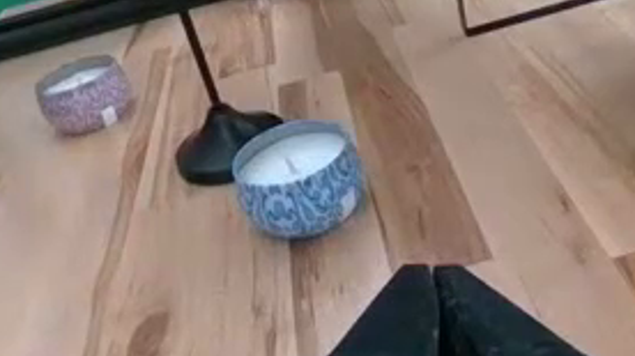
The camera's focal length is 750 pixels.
Quick one: point 77,295 or point 19,19, which is farther out from the camera?
A) point 19,19 B) point 77,295

A

Say which is nearer to the lens: point 378,322 or point 585,72.
A) point 378,322 B) point 585,72

A

Estimate depth: point 525,63.
A) 451 millimetres B) 304 millimetres

A

depth of point 88,251
A) 124 millimetres B) 729 millimetres C) 404 millimetres D) 223 millimetres

C

Less than 500 millimetres from the camera: is that where point 323,336 is?
A) Yes B) No

A

Next, the distance between point 19,19 and point 585,72.
A) 279 millimetres B) 574 millimetres

B

